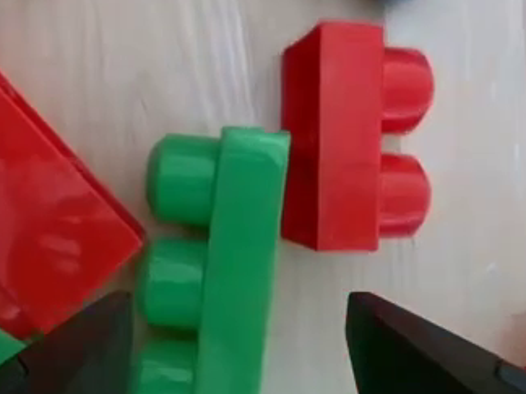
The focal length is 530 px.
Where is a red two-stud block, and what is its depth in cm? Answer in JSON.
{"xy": [357, 81], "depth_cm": 14.3}
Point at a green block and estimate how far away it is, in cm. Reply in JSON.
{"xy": [216, 177], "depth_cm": 14.6}
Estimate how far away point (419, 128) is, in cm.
17.7
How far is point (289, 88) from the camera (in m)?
0.166
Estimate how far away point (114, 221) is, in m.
0.145
